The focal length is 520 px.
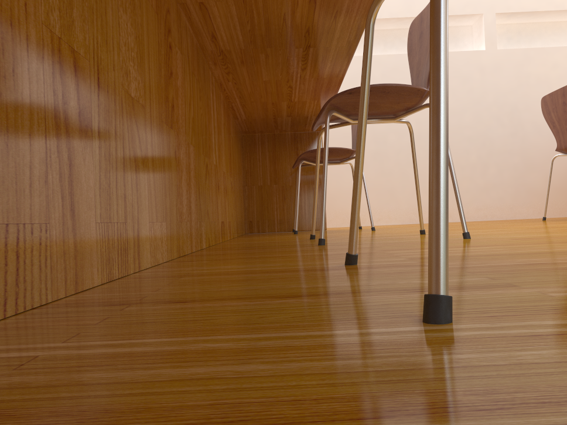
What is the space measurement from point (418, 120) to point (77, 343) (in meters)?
3.61

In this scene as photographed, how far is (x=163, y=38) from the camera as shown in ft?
3.25

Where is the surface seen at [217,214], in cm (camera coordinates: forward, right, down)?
(168, -21, 1)

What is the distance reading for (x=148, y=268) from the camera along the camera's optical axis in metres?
0.81

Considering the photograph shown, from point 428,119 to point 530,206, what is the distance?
95 centimetres

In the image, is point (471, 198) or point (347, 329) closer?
point (347, 329)

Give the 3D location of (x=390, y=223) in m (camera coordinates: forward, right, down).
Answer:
(3.66, 0.75, 0.08)

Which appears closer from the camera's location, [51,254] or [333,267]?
[51,254]

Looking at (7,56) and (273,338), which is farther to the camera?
(7,56)

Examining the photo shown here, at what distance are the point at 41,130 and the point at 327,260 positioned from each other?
47 centimetres

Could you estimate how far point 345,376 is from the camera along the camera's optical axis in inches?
8.4

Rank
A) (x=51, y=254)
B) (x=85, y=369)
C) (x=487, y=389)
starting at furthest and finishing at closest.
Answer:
(x=51, y=254) > (x=85, y=369) > (x=487, y=389)

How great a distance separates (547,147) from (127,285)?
3.73 metres

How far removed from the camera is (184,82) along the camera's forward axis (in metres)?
1.19

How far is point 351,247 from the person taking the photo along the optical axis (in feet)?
2.33

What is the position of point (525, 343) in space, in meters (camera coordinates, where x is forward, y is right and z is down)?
(0.25, 0.12, 0.06)

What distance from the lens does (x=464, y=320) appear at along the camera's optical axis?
0.31 meters

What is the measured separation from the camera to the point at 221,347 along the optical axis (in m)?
0.27

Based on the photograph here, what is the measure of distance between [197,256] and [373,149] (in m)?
2.77

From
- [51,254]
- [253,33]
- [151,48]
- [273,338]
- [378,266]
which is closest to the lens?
[273,338]

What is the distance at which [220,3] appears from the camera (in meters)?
1.16

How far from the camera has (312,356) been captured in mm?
248

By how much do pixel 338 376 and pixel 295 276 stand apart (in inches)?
15.2
